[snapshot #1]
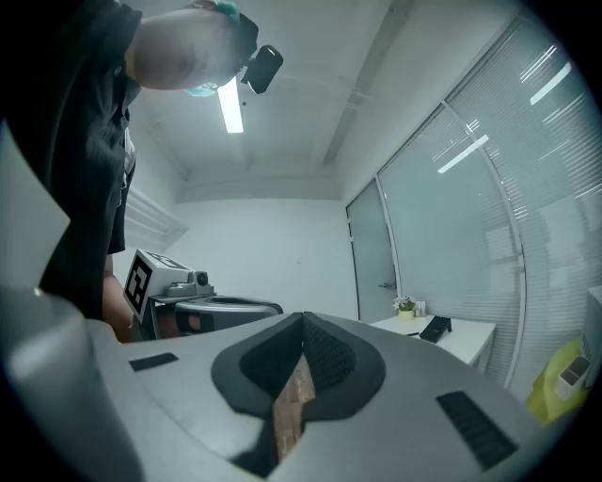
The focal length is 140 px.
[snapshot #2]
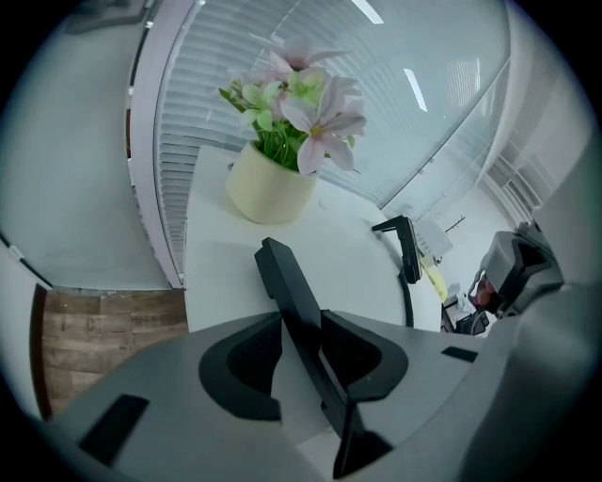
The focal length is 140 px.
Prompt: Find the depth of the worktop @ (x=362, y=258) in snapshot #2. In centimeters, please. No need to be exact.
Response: ~28 centimeters

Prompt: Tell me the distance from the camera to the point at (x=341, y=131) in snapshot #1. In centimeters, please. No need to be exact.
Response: ~211 centimeters

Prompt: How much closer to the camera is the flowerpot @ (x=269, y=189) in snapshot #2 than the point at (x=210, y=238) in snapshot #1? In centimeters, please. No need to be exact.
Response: 194 centimeters

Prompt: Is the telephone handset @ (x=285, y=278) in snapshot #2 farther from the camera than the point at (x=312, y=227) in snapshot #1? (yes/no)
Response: No

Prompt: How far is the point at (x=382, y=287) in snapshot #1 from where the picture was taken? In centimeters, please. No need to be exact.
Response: ~155 centimeters

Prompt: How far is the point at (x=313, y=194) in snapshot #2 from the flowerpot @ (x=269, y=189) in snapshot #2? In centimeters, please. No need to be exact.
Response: ~22 centimeters

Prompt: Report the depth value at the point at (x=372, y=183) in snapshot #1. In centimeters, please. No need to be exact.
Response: ~169 centimeters

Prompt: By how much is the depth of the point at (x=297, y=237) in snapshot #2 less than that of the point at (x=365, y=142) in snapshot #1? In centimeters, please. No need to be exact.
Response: 147 centimeters

